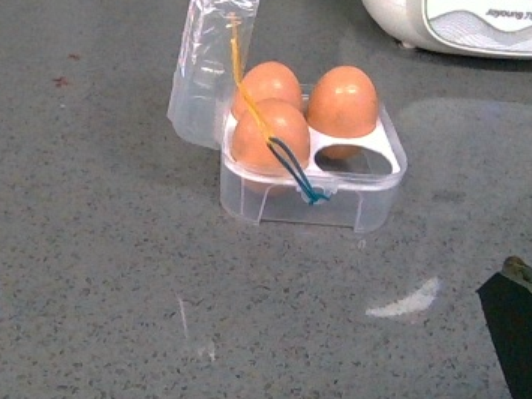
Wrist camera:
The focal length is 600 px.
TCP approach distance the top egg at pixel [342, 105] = 23 centimeters
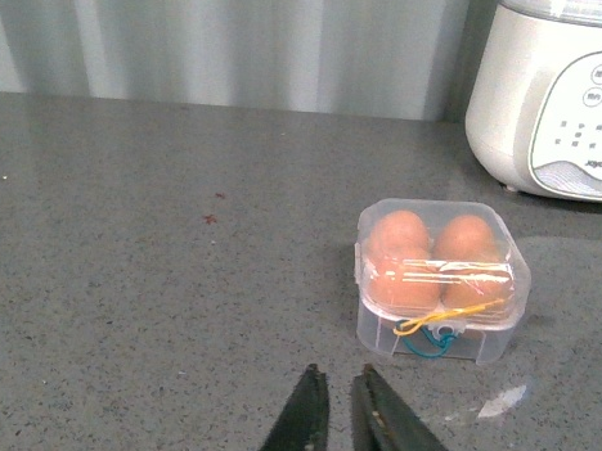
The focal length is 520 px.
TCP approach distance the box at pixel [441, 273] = 18 centimeters
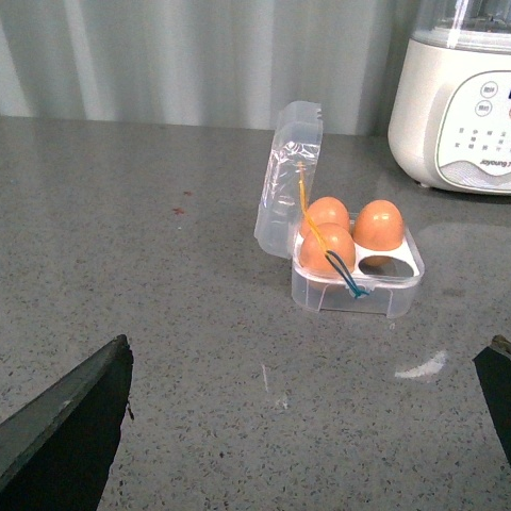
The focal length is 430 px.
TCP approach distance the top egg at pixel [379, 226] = 23 centimeters
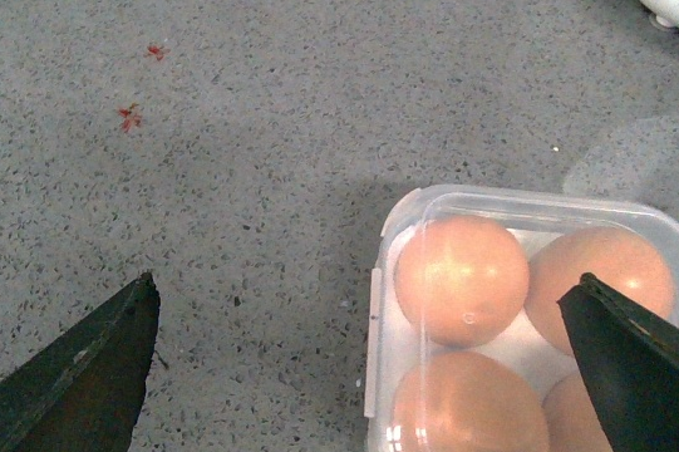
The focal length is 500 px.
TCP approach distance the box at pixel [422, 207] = 5 centimeters
